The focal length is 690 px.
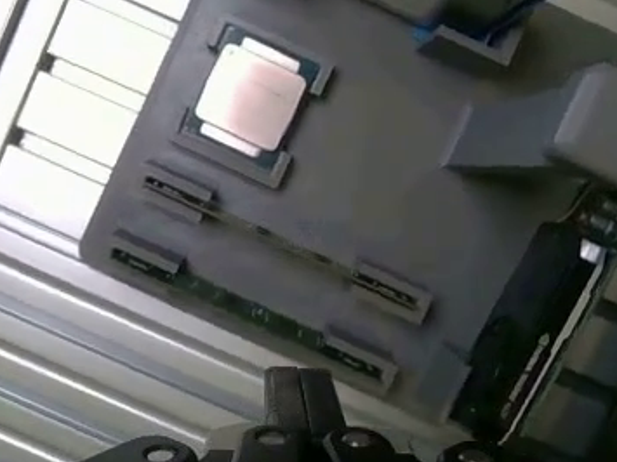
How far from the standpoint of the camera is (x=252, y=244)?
13.01 inches

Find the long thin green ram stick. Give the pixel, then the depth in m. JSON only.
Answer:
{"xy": [249, 304], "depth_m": 0.334}

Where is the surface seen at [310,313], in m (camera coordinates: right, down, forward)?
(0.000, 0.040, 0.335)

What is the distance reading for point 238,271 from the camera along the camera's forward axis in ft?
1.087

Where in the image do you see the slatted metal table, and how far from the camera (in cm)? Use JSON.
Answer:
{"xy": [87, 52], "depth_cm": 32.5}

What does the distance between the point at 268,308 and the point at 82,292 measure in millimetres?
95

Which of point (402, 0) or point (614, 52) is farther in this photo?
point (614, 52)

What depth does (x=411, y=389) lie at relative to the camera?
0.343 meters

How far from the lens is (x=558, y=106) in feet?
0.690

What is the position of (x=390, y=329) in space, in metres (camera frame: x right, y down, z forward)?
(0.038, 0.047, 0.338)

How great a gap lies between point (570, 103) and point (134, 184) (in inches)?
7.93

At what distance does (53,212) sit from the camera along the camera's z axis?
1.087 feet

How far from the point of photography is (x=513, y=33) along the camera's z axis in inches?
11.50

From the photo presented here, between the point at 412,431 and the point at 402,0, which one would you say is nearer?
the point at 402,0

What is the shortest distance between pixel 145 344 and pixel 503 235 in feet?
0.601

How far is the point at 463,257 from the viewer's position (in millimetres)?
338

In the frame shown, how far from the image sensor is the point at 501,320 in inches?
11.90

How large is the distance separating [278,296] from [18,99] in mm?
161

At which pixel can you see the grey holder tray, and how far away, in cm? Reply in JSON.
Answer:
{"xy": [381, 176], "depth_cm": 33.2}

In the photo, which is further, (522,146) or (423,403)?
(423,403)
